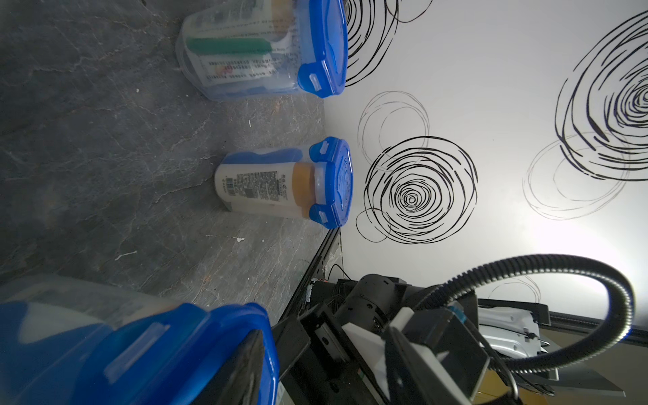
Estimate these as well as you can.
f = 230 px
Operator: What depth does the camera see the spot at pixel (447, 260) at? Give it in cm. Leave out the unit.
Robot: 72
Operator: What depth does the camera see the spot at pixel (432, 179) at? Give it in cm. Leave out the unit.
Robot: 64
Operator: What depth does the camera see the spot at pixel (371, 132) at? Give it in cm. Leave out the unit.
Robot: 64
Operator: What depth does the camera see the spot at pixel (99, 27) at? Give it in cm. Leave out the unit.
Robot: 16
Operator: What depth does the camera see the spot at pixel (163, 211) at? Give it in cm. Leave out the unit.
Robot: 21
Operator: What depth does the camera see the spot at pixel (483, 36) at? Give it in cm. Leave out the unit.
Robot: 50
